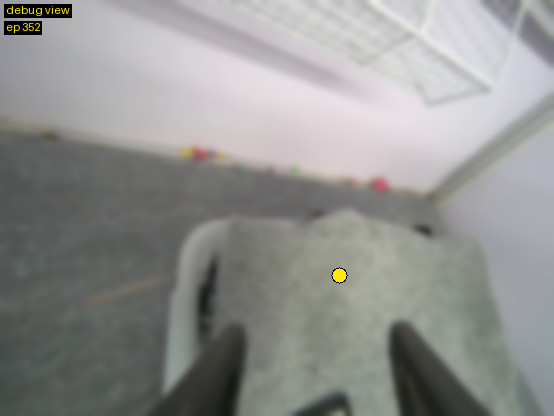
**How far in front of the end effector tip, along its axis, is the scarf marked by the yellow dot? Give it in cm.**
That'd be 9.7cm.

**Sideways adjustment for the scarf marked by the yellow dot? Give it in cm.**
Should be 2.4cm right.

